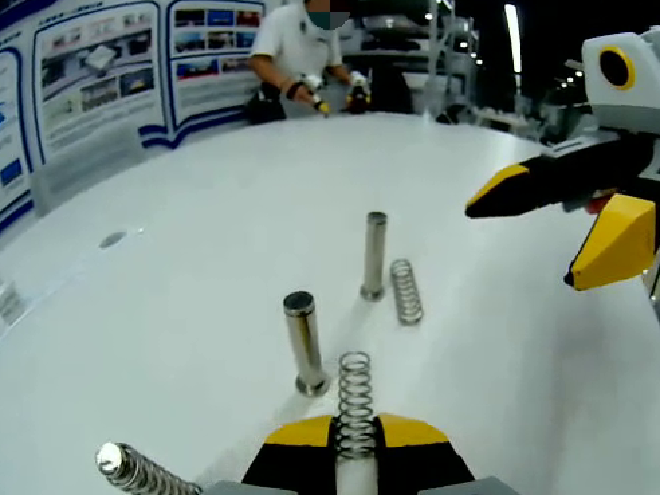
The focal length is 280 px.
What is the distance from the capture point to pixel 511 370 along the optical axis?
12.6 cm

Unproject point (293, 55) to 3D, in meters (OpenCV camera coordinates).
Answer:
(-0.192, -0.943, 1.156)

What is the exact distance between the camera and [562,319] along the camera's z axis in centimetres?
15.4

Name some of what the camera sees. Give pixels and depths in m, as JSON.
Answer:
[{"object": "table", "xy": [183, 302], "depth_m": 0.187}]

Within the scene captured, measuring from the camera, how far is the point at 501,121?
4.202m

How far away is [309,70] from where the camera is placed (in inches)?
48.89

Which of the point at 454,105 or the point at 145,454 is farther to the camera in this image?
the point at 454,105

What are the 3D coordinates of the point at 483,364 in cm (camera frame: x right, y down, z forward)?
(8.6, 6.4, 13.3)

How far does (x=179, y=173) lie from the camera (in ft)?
1.736

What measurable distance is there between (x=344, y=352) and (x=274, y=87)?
1475 mm

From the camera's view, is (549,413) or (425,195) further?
(425,195)

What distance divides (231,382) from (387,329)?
9.5 centimetres

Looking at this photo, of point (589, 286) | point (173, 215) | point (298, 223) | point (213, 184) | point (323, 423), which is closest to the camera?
point (589, 286)

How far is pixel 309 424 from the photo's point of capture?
0.088 metres

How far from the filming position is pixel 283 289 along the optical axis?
19.8 centimetres

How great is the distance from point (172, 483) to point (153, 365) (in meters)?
0.092

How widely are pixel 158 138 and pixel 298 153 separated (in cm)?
178.5

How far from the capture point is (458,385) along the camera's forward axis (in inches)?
4.88
